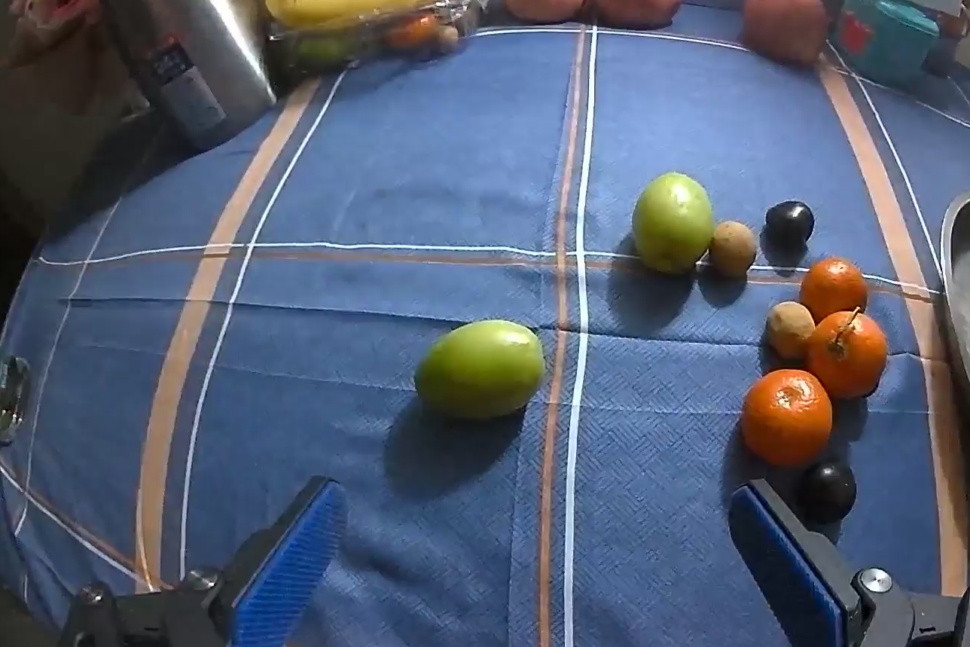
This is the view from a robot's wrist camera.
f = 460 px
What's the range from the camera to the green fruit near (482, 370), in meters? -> approx. 0.170 m
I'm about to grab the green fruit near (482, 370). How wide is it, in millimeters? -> approx. 50 mm
